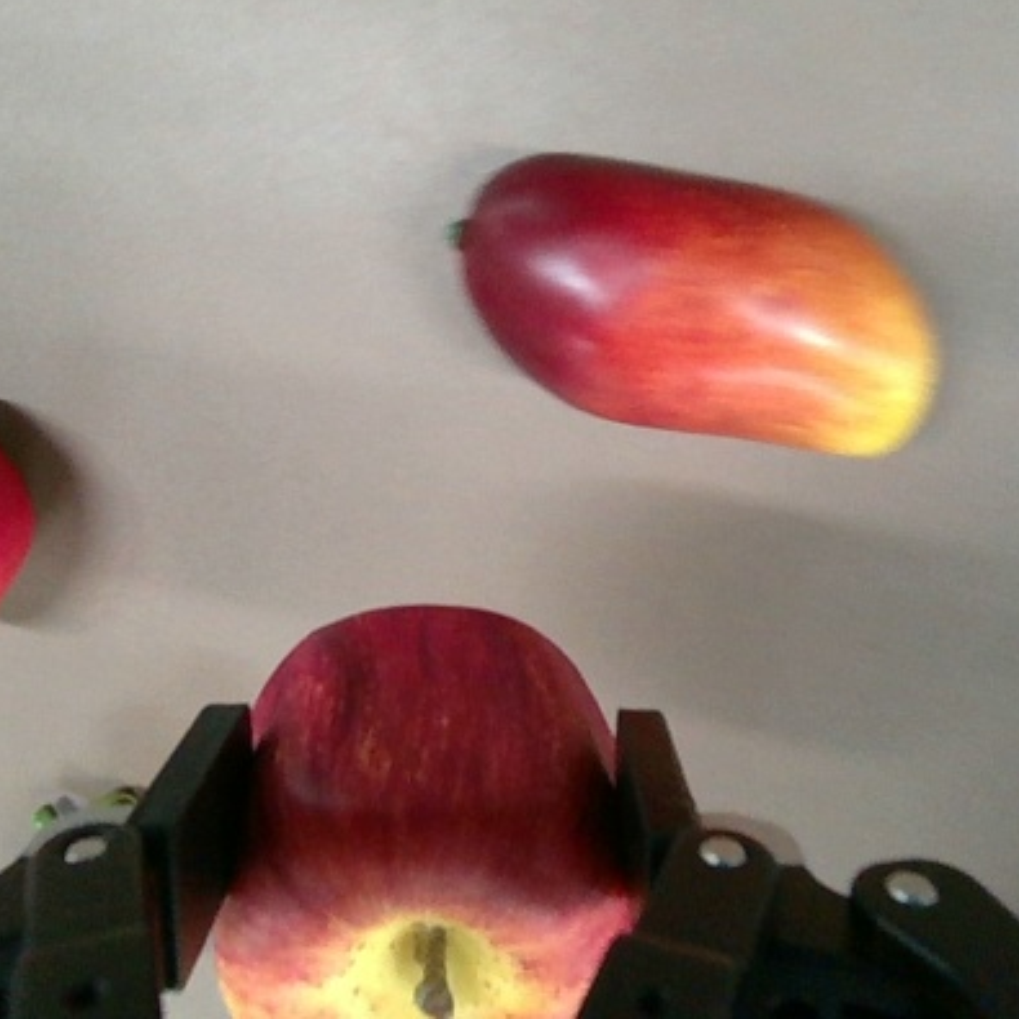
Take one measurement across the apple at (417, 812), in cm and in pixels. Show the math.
Real span: about 5.0 cm
Endpoints: (256, 812), (610, 812)
Apparent span = 610 - 256 = 354 px
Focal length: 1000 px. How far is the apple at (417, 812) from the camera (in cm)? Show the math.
Distance from the camera = focal length * real span / apparent span = 1000 * 5.0 / 354 = 14.1 cm
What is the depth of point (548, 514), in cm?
30.1
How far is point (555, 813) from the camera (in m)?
0.137
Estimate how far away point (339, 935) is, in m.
0.134
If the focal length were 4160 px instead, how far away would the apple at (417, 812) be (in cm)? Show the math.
Distance from the camera = focal length * real span / apparent span = 4160 * 5.0 / 354 = 58.8 cm
